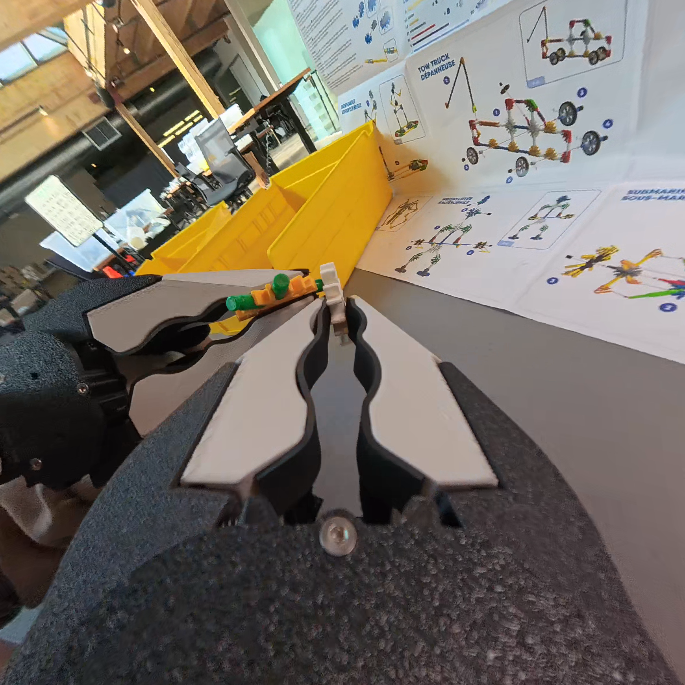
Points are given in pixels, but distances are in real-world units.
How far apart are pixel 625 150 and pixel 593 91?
0.051 meters

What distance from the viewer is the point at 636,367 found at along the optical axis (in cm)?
16.3

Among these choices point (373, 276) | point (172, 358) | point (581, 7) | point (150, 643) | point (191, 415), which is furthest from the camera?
point (373, 276)

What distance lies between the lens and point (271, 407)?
0.264ft

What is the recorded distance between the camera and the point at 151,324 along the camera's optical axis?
0.143 meters

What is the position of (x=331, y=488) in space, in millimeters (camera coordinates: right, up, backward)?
(-8, -94, -208)

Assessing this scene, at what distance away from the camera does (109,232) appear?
2414 mm

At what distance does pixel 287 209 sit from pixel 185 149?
5.619m

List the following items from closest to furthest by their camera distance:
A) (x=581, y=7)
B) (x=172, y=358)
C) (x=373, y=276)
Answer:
(x=172, y=358)
(x=581, y=7)
(x=373, y=276)

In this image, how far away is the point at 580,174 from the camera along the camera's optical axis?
271 mm

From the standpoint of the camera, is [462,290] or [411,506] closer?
[411,506]

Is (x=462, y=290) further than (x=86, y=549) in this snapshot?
Yes

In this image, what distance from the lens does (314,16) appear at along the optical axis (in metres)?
0.378

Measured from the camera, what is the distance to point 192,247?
706mm

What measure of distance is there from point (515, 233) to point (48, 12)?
5.924 m

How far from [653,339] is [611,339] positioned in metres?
0.017

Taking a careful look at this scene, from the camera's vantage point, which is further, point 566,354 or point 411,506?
point 566,354

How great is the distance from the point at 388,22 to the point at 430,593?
439 millimetres

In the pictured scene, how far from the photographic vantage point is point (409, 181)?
432mm

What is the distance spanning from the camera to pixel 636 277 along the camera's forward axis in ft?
0.634

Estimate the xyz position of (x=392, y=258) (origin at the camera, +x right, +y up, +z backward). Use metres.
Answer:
(0.055, 0.096, -0.354)

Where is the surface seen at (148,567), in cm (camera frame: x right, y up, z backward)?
(-3.0, -3.4, -4.9)

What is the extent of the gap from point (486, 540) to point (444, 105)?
0.395m
